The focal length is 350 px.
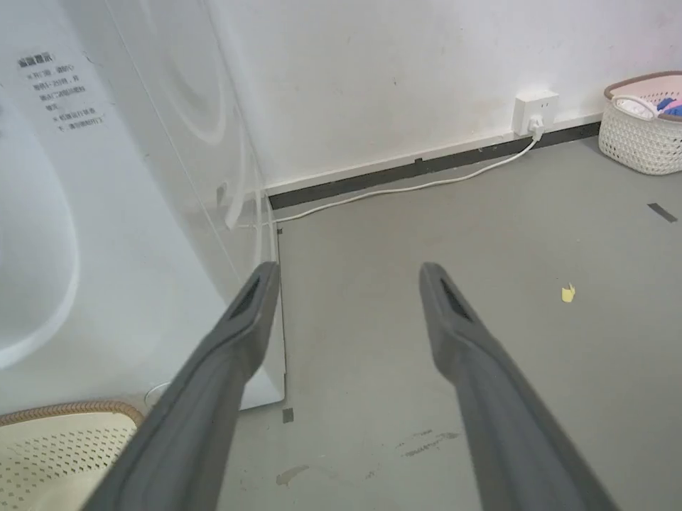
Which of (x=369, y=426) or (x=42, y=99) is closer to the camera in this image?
(x=42, y=99)

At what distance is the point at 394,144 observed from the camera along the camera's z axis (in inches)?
35.85

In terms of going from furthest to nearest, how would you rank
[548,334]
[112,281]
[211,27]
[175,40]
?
[211,27], [548,334], [175,40], [112,281]

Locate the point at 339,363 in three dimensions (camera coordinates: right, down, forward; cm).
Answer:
(-0.2, 18.3, 58.2)

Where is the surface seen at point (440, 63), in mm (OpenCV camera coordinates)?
(227, -439, 819)

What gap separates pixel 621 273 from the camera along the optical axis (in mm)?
633

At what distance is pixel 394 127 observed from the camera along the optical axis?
0.885 metres

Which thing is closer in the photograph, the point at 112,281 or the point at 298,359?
the point at 112,281

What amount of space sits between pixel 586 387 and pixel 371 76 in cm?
74.2

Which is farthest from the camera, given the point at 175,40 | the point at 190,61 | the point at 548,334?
the point at 548,334

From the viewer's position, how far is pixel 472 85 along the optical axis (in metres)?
0.859

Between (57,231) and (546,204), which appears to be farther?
(546,204)

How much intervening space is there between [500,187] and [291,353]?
0.644 meters

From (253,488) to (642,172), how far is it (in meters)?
1.070

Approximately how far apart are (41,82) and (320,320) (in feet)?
1.674

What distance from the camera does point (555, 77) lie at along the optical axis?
878 millimetres

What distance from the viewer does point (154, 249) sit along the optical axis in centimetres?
31.1

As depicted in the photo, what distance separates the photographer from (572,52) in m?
0.849

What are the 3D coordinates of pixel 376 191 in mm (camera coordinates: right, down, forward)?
(95, -170, 924)

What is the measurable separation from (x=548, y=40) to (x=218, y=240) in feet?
2.957

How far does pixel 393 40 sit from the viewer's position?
777 mm

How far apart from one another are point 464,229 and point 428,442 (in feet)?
1.535

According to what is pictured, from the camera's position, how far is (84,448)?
447 mm
